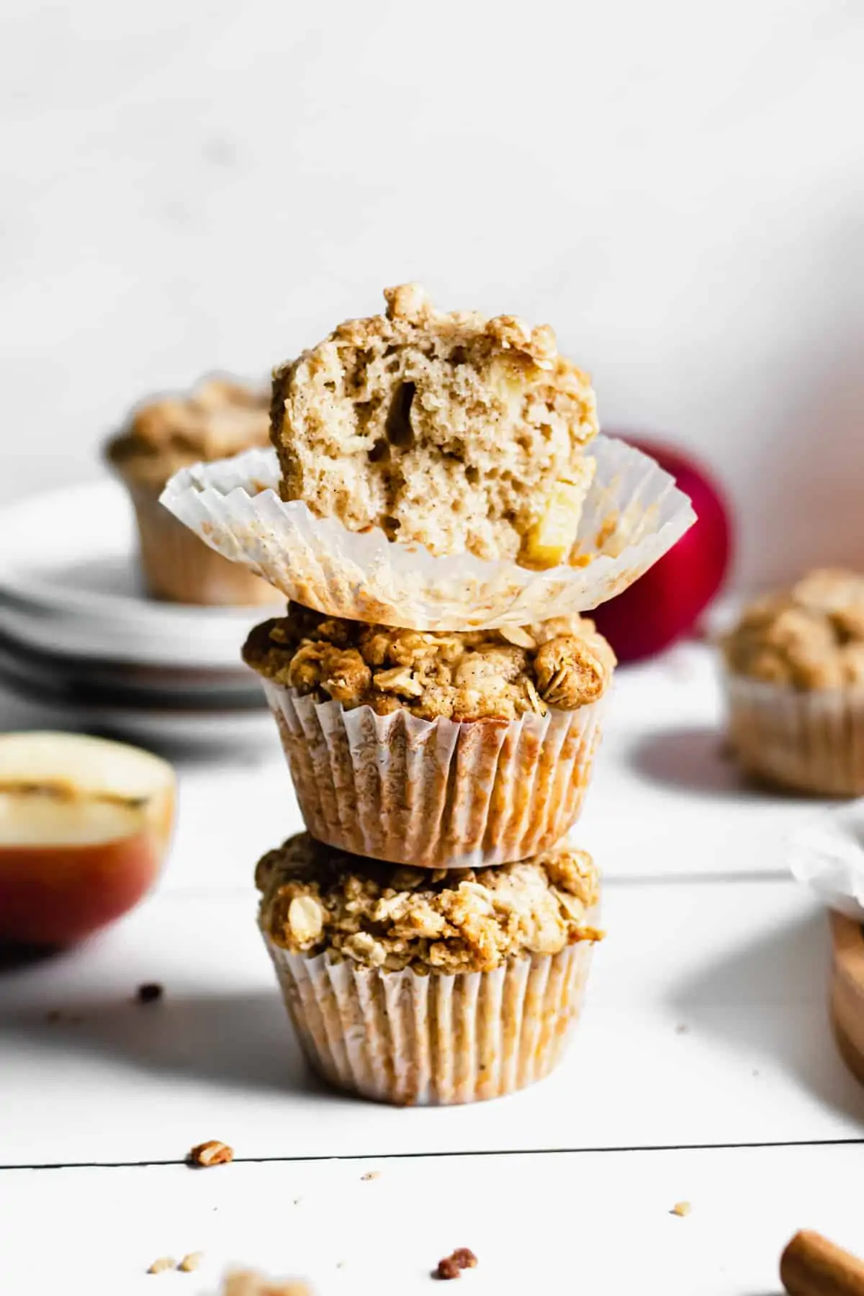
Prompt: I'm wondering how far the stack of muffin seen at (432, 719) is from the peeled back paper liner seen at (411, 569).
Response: 29 mm

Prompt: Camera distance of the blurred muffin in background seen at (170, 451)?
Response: 671 mm

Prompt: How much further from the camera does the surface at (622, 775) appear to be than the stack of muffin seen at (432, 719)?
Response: 211 mm

